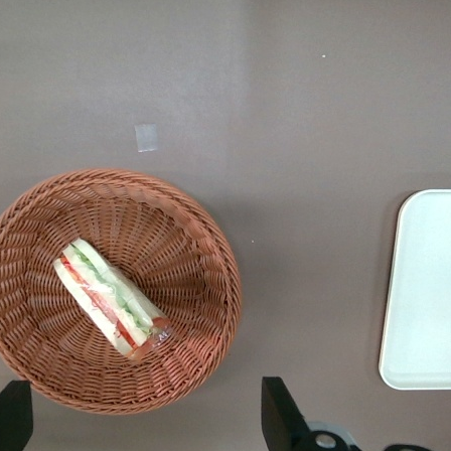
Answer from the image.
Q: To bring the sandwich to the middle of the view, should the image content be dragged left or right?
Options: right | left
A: right
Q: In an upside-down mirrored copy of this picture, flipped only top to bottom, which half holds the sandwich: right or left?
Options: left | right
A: left
